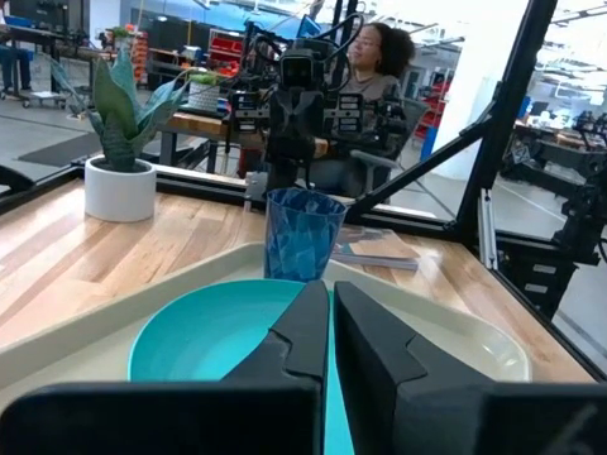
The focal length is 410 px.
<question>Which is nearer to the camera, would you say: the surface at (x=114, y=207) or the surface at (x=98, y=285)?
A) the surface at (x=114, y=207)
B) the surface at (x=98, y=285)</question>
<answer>B)</answer>
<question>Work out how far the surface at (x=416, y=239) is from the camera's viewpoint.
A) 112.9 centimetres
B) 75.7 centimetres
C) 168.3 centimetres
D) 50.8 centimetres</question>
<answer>B)</answer>
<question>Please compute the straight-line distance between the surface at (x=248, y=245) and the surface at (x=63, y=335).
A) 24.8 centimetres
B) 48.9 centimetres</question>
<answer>A)</answer>
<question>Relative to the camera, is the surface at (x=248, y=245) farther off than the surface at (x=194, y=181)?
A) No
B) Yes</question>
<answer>A)</answer>
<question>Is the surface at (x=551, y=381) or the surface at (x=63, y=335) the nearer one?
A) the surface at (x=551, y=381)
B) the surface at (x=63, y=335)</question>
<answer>B)</answer>
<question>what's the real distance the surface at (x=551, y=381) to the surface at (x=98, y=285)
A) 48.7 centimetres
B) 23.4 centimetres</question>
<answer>A)</answer>
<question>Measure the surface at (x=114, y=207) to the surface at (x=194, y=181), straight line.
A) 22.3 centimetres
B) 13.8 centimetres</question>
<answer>A)</answer>
